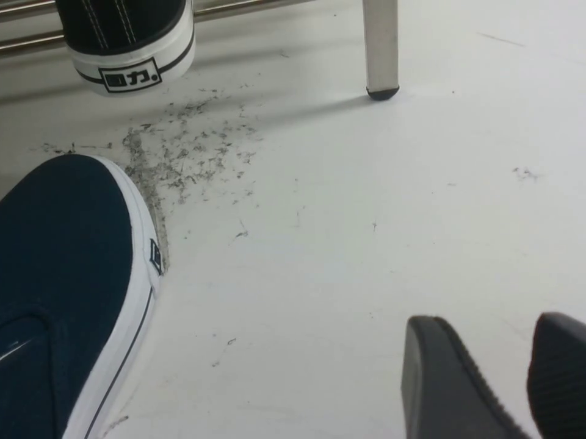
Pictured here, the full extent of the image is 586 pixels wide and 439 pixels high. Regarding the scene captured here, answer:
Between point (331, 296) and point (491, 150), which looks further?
point (491, 150)

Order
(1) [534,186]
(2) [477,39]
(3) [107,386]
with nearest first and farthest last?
(3) [107,386], (1) [534,186], (2) [477,39]

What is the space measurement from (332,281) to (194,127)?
17.5 centimetres

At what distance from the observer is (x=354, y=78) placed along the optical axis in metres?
0.41

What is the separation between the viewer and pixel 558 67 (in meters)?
0.38

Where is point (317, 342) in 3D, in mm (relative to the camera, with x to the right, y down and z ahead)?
(11, 57, 257)

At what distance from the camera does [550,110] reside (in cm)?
34.7

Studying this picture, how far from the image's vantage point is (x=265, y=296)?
11.00 inches

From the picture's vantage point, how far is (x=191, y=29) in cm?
29.2

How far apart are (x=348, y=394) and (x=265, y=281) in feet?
0.25

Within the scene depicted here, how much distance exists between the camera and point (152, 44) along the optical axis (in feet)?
0.90

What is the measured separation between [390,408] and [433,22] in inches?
12.68

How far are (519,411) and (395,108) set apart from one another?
213mm

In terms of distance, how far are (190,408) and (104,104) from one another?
0.28 metres

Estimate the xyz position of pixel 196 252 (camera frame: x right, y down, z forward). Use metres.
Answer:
(-0.054, 0.018, 0.308)

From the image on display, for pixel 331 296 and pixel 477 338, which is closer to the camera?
pixel 477 338

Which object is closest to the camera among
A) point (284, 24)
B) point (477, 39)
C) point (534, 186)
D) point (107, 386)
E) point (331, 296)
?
point (107, 386)

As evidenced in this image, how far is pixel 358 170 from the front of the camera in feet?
1.10

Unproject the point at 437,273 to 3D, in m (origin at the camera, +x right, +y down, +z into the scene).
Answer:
(0.070, 0.027, 0.274)

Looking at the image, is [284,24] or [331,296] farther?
[284,24]

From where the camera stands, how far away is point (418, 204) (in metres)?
0.31

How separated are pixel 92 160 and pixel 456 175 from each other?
0.677ft

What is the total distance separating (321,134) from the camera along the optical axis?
366 mm
